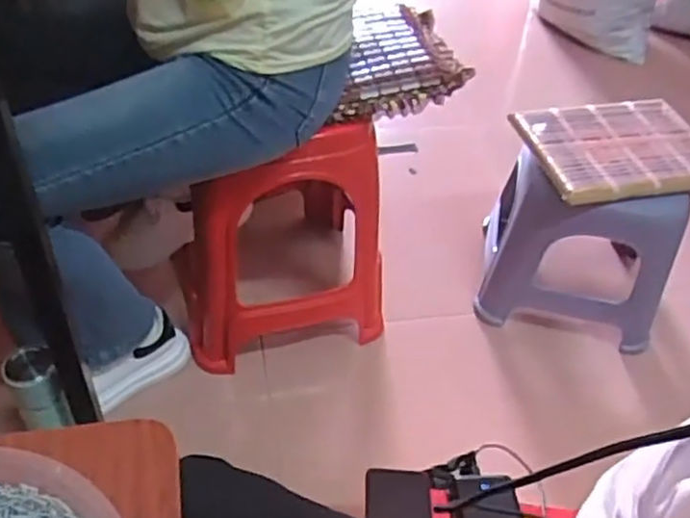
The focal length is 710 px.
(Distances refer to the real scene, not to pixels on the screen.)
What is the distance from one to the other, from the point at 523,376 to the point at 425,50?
0.589 metres

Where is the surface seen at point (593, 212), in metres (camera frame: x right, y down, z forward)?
(0.395, -0.074, 1.146)

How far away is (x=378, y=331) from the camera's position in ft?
4.123

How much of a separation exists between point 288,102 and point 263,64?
0.175 feet

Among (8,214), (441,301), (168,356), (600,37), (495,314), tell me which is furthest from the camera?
(600,37)

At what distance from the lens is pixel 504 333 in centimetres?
130.9

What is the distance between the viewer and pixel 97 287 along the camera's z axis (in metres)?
0.957

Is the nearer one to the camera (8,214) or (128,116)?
(8,214)

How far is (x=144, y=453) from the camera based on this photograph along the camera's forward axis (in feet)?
1.603

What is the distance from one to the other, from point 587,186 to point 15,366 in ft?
2.807

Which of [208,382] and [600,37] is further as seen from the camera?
[600,37]

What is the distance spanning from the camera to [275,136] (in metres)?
0.877

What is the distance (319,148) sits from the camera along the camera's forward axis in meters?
0.979

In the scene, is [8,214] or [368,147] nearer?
[8,214]

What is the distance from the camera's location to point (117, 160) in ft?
2.606

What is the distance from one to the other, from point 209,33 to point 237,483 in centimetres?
52.9

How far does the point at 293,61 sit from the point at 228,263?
0.365 meters

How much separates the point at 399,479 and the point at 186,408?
1.356 feet

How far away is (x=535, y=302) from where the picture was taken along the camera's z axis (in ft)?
4.241

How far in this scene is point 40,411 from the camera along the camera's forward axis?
2.978 ft

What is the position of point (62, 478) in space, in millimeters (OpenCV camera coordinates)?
(-181, 140, 448)

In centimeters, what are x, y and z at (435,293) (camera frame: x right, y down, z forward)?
(22.6, 8.6, 178.5)

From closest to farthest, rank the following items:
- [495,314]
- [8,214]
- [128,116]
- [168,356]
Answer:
[8,214] < [128,116] < [168,356] < [495,314]
